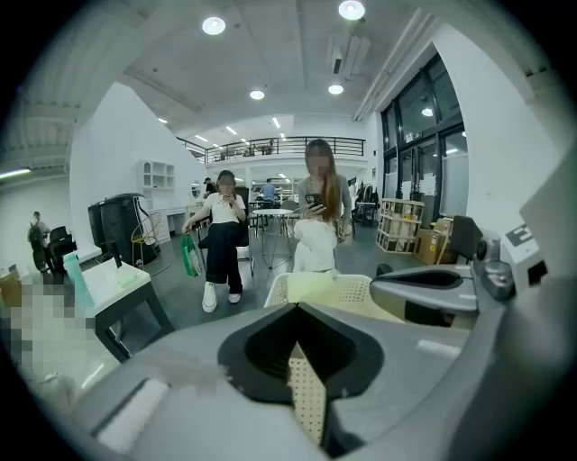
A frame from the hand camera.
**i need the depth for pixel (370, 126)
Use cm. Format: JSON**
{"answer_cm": 415.6}

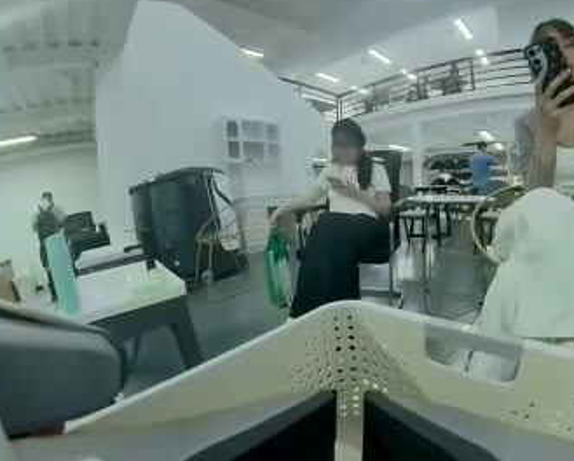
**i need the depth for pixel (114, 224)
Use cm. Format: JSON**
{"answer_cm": 281.9}

